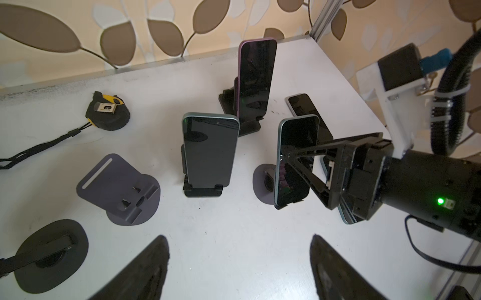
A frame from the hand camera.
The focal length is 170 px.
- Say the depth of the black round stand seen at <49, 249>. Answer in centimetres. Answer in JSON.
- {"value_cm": 22.5}
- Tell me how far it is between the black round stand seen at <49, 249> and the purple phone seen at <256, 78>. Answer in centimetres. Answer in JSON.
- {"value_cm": 38.9}
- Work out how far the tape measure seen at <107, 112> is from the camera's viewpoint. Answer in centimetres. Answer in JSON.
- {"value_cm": 31.0}
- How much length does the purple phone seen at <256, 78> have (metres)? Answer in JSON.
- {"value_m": 0.143}
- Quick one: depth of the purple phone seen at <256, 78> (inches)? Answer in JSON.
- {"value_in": 12.1}
